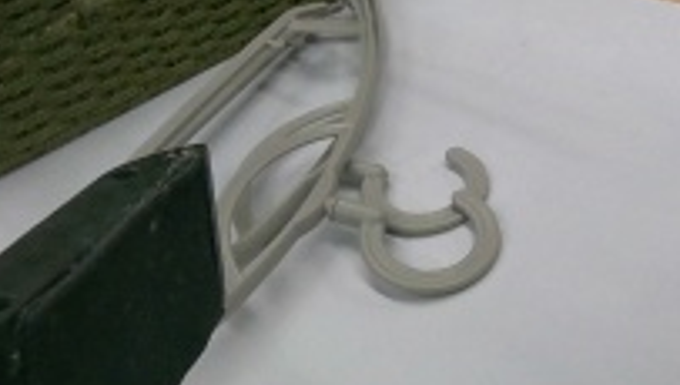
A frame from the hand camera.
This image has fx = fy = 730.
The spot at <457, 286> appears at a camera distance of 31.4 centimetres.
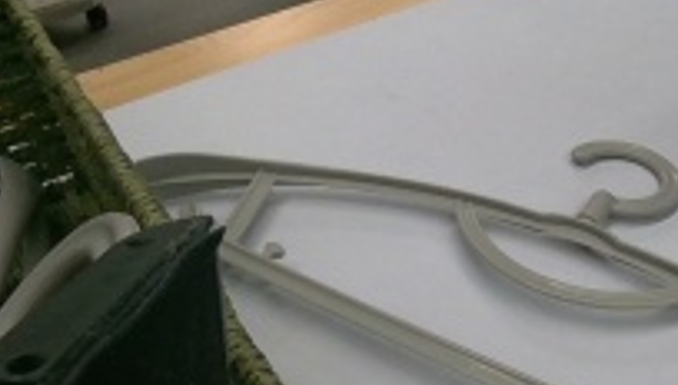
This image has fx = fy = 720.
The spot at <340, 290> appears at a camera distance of 32.7 centimetres.
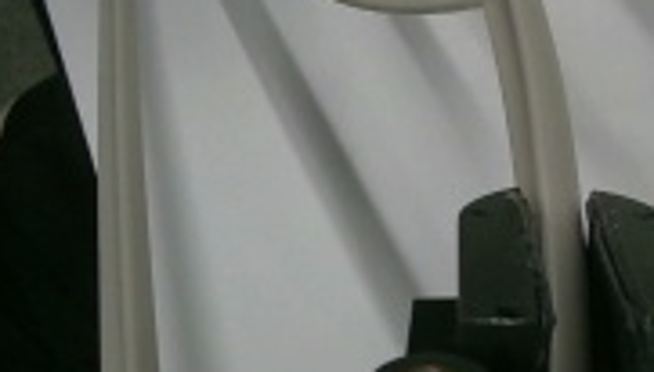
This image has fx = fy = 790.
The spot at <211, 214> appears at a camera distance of 23.3 centimetres.
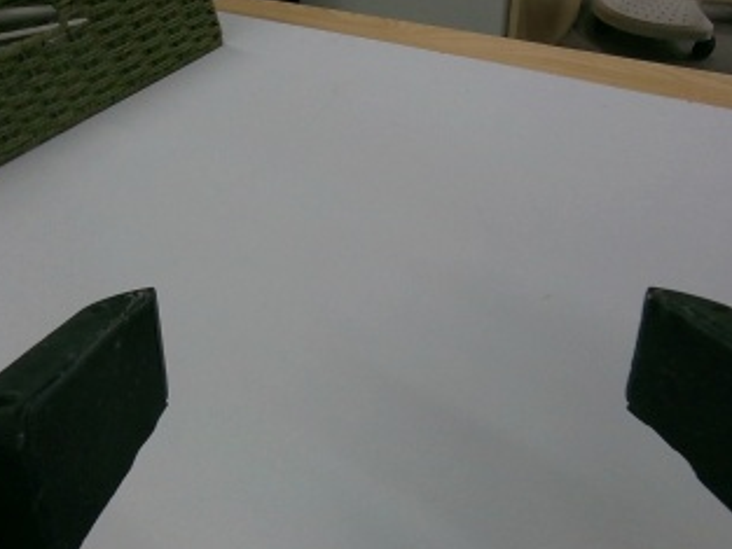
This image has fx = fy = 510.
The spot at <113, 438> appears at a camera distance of 7.3 centimetres.
